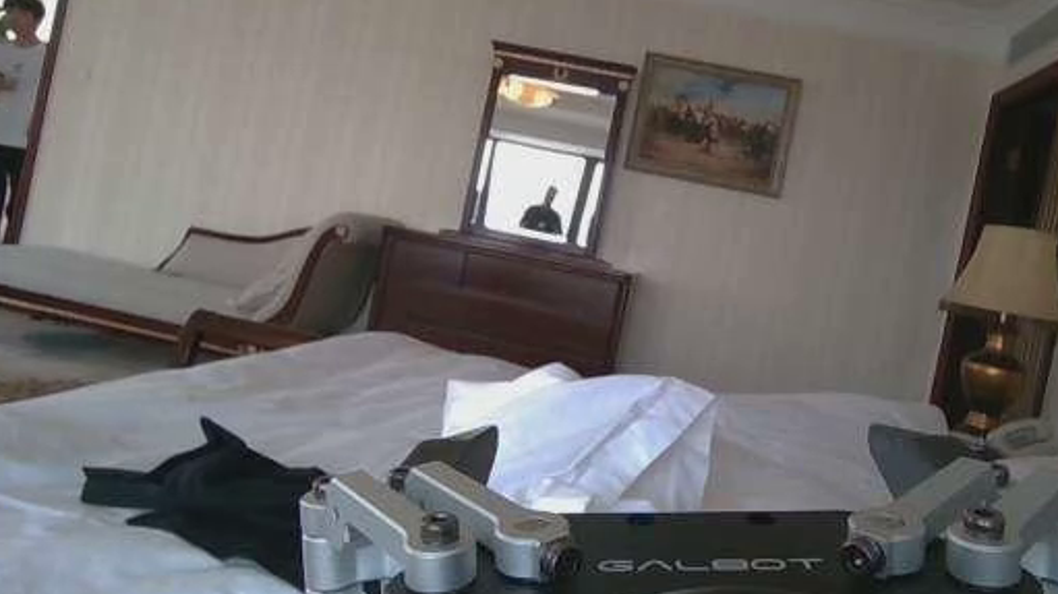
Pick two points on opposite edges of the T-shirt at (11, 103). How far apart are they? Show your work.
True size ~ 52.8 cm
Edges: (7, 146), (18, 45)
Size in pixels = sqrt((18 - 7)**2 + (146 - 45)**2) = 102 px
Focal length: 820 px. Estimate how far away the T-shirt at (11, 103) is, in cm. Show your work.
Distance = focal length * true size / size in pixels = 820 * 52.8 / 102 = 424.5 cm
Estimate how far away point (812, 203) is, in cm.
401.9
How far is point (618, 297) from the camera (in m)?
3.60
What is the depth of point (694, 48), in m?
4.05
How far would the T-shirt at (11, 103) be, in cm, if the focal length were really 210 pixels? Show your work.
Distance = focal length * true size / size in pixels = 210 * 52.8 / 102 = 108.7 cm
